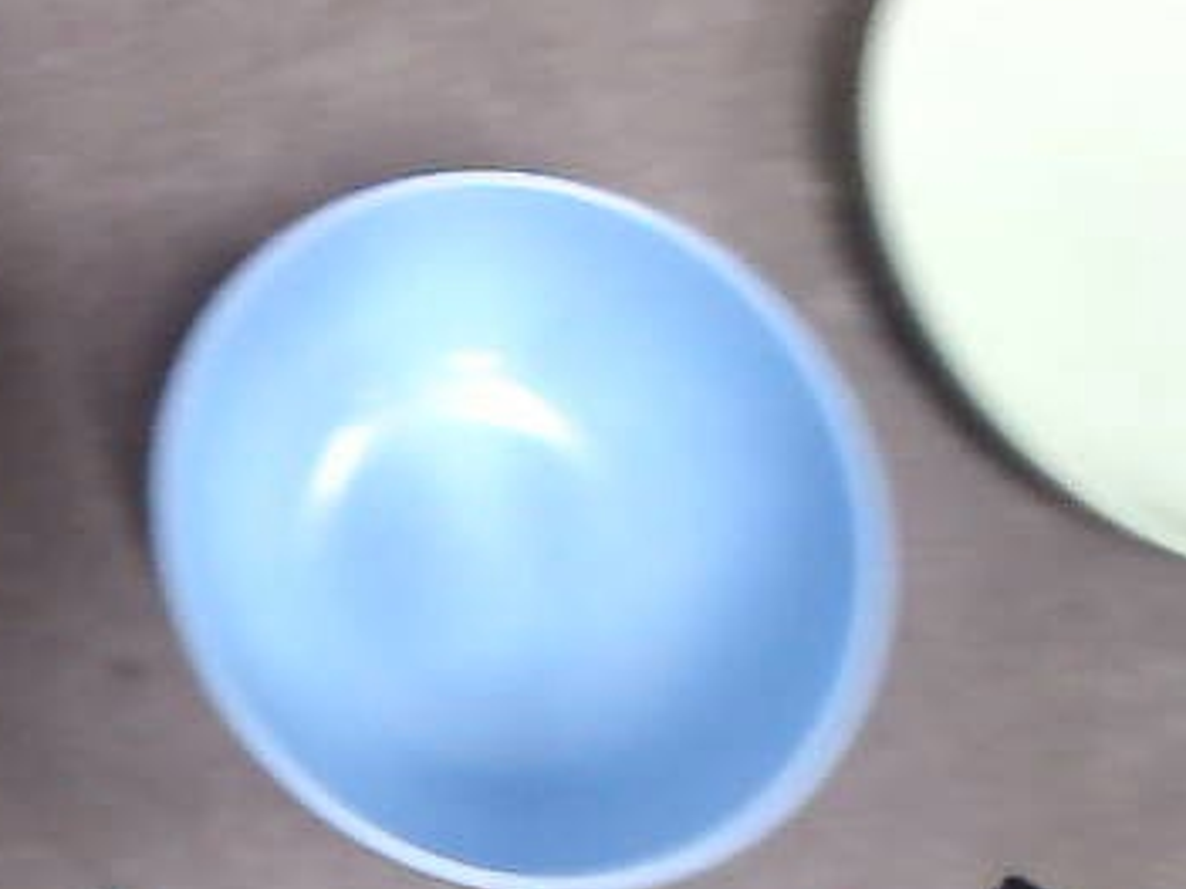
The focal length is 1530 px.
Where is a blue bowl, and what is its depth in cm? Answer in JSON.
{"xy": [525, 559], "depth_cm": 32.8}
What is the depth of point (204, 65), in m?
0.345
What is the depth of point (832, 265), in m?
0.378
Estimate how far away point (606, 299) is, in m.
0.320
